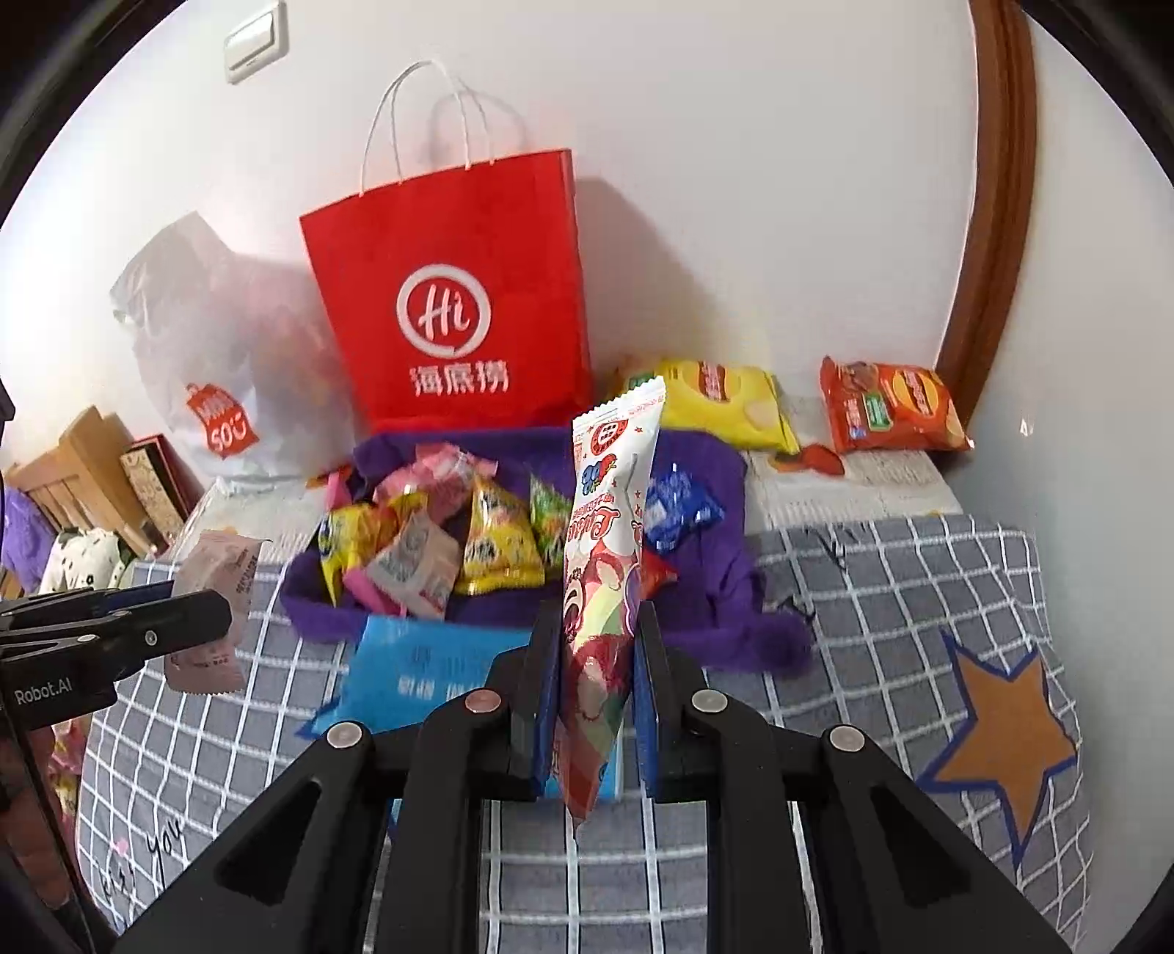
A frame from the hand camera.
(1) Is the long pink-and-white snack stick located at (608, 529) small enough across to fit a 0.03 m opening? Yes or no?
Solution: Yes
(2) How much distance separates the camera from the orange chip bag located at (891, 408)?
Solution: 40.5 cm
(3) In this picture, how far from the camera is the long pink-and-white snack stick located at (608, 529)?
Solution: 10.8 cm
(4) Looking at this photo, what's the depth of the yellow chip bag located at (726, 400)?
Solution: 41.7 cm
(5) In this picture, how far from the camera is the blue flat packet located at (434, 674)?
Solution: 21.3 cm
